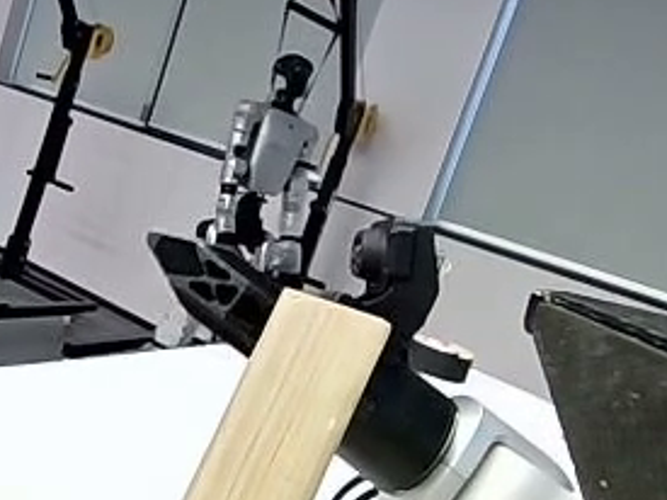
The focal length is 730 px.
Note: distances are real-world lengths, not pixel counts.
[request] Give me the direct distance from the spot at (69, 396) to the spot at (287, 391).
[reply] The distance is about 53.4 cm.
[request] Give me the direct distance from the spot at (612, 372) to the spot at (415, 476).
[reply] The distance is about 25.2 cm.
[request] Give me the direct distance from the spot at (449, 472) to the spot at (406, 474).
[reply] The distance is about 1.8 cm.
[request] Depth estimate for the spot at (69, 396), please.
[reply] It's 64.9 cm away.
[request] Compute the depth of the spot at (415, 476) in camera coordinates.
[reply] About 32.1 cm from the camera.
